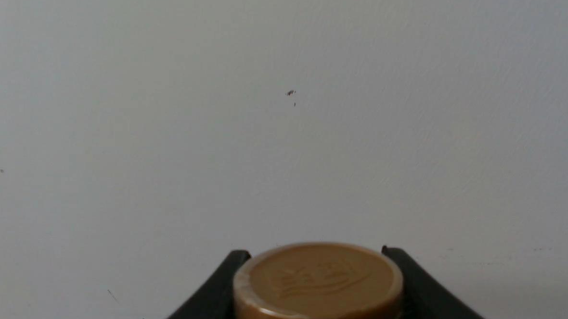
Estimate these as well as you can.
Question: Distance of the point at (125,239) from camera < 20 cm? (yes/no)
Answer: No.

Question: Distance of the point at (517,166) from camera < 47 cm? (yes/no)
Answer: Yes.

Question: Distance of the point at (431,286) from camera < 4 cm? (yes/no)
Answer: No.

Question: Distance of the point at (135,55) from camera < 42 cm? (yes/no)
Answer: Yes.

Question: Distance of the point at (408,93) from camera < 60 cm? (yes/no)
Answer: Yes.

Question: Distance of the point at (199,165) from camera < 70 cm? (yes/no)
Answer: Yes.

